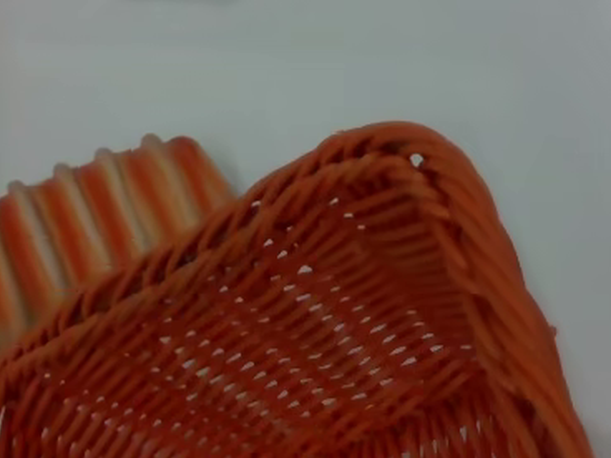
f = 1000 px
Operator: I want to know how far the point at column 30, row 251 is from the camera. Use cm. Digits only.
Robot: 36.9
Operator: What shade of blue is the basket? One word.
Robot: Orange
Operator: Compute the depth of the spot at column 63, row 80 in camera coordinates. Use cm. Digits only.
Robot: 47.6
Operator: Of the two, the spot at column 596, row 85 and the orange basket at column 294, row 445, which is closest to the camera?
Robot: orange basket at column 294, row 445
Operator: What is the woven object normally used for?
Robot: Holding or carrying things
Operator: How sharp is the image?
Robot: The image is somewhat soft and slightly blurry.
